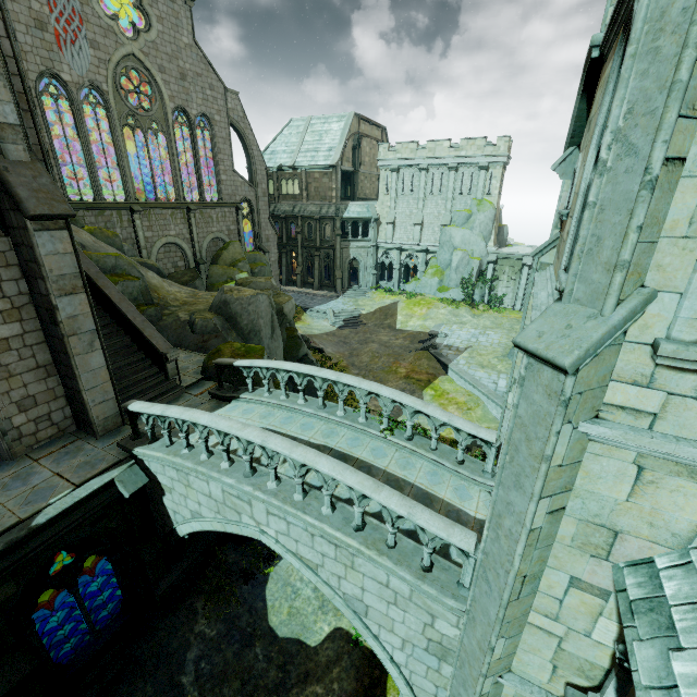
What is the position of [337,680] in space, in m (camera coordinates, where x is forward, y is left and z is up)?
(9.86, 0.32, -9.38)

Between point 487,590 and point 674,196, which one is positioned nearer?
point 674,196

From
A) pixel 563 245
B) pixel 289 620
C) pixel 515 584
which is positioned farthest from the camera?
pixel 289 620

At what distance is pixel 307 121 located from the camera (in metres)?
43.6

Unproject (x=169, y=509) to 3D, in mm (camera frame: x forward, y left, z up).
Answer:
(9742, 5008, -4491)

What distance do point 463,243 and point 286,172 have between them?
923 inches

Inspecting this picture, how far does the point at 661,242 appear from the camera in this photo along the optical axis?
2961 mm

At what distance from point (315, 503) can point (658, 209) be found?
268 inches

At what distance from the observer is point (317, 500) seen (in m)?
7.15

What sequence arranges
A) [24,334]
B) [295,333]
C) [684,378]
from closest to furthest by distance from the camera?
1. [684,378]
2. [24,334]
3. [295,333]

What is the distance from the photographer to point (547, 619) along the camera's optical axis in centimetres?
484

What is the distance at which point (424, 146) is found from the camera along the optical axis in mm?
37875

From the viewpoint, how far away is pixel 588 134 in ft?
23.0

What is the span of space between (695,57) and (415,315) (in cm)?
3424

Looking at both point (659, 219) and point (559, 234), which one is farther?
point (559, 234)

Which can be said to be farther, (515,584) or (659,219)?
(515,584)

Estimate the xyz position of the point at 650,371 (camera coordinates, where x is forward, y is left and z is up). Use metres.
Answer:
(3.31, -2.87, -0.22)

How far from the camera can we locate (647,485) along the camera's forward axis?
144 inches

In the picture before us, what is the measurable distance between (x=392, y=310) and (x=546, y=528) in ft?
112

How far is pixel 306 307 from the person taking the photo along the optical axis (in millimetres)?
39062

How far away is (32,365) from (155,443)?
383cm

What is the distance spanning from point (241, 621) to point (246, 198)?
3460 cm

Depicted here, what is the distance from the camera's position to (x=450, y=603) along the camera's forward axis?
18.9ft
